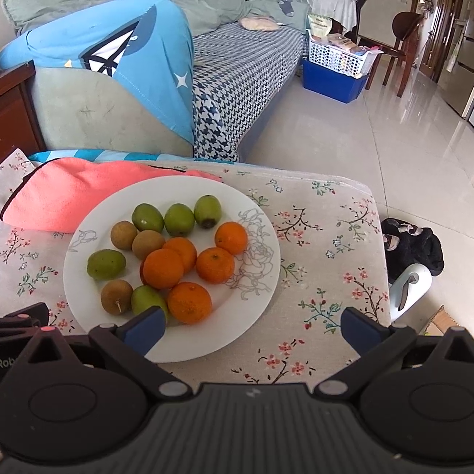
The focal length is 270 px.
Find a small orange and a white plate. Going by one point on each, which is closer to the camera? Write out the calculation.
Small orange: at (162, 265), depth ≈ 19.7 cm
White plate: at (241, 300), depth ≈ 22.1 cm
Compare the depths: 19.7 < 22.1
Closer to the camera: small orange
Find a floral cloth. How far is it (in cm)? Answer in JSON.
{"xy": [326, 221], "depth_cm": 30.4}
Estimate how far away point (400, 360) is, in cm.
6.9
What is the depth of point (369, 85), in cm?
170.7
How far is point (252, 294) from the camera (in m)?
0.224
